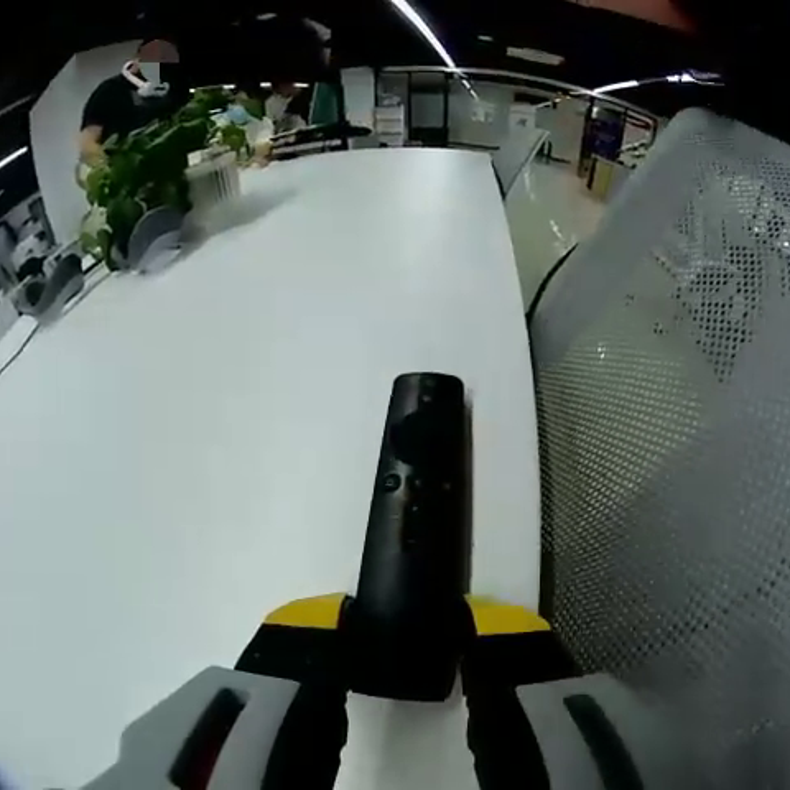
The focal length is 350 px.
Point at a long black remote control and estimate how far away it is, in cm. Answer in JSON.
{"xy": [404, 613], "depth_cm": 10.1}
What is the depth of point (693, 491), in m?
0.094
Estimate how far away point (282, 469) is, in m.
0.161
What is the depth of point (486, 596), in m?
0.124
